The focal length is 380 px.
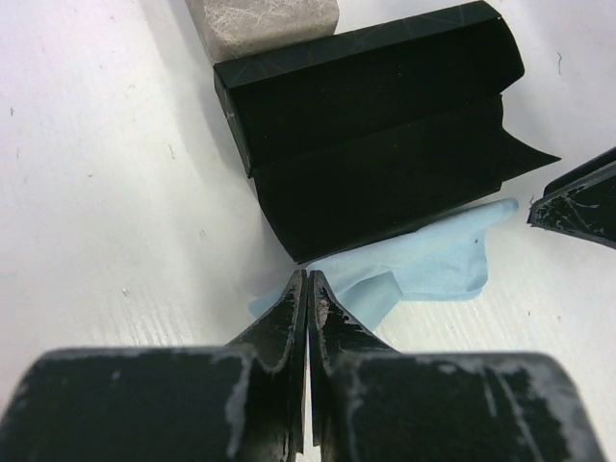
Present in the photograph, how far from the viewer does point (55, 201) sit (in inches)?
6.70

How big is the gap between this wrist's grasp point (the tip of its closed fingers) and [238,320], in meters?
0.051

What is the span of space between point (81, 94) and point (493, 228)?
23.1 centimetres

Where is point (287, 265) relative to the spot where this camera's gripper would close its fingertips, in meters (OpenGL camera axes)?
(-0.011, 0.002, -0.039)

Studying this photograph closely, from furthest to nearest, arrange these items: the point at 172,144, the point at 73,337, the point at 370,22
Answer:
1. the point at 370,22
2. the point at 172,144
3. the point at 73,337

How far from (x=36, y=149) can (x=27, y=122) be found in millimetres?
14

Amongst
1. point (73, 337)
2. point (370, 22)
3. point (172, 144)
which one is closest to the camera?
point (73, 337)

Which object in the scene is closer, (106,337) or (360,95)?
(106,337)

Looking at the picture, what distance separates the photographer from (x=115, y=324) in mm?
167

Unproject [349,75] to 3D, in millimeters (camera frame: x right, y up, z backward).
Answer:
(18, 79, -190)

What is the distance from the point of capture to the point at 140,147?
18.3 cm

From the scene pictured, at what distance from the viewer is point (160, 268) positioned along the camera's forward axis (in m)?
0.175

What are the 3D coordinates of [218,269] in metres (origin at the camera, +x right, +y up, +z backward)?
(-0.046, -0.019, -0.181)

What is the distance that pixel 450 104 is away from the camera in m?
0.216

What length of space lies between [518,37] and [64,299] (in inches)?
12.06

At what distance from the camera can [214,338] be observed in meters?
0.175

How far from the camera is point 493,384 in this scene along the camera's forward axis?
3.1 cm

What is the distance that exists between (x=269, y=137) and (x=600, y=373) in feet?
0.756

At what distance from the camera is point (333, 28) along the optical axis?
18.8 centimetres

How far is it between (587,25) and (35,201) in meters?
0.361

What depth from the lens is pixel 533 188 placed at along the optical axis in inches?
9.05

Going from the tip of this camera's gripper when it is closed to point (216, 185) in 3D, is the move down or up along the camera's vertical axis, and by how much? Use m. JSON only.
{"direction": "up", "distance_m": 0.042}

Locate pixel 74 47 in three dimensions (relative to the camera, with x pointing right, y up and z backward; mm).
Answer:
(-119, 91, -184)

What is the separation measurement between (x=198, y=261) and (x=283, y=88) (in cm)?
9.1

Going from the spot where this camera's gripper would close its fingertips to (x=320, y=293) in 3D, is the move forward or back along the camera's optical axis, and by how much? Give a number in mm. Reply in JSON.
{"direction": "back", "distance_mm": 35}

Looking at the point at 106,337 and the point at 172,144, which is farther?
the point at 172,144
